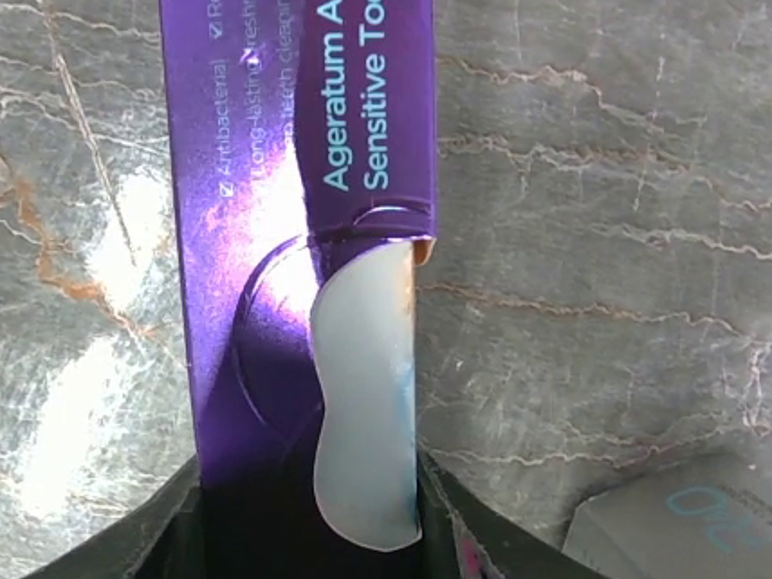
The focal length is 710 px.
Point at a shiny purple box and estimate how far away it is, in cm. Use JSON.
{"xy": [296, 33], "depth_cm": 10.6}
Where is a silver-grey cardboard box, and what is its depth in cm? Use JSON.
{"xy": [700, 527], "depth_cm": 13.8}
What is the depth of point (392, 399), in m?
0.12
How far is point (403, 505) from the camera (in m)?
0.12
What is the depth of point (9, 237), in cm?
15.6
